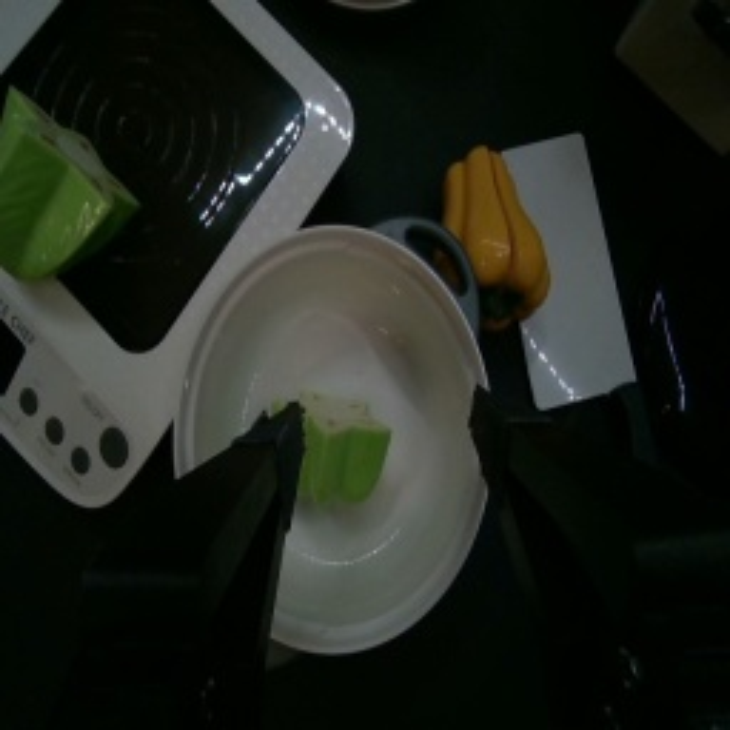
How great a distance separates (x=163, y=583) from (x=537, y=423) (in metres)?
0.09

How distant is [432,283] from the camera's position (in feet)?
0.55

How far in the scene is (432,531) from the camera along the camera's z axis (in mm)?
177

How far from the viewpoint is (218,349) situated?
0.550ft

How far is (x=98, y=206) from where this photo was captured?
15.1 centimetres

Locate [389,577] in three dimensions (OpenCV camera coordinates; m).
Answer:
(0.009, 0.064, 0.176)

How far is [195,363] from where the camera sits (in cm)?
16.0

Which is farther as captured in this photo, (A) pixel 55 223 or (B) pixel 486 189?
(B) pixel 486 189

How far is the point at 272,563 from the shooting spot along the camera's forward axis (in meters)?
0.11

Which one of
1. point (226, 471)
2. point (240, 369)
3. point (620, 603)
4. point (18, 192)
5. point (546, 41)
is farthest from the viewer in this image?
point (546, 41)

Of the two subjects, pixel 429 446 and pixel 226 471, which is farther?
pixel 429 446

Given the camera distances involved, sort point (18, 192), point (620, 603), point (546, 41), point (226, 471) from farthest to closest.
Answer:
point (546, 41) > point (18, 192) > point (226, 471) > point (620, 603)

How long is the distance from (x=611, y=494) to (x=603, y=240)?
16.6 cm

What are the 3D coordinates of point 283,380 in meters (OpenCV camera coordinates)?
(-0.037, 0.006, 0.199)

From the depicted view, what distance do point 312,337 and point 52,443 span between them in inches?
4.25

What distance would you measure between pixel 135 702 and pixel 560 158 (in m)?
0.23

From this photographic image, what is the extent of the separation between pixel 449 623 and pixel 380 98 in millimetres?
190

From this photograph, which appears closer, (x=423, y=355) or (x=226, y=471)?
(x=226, y=471)

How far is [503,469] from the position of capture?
12.3cm

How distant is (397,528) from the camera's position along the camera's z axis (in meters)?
0.19

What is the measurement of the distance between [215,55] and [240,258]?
7.1 cm

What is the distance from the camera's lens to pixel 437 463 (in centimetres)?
18.8

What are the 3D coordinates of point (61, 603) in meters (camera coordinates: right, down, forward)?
(-0.131, 0.077, 0.189)
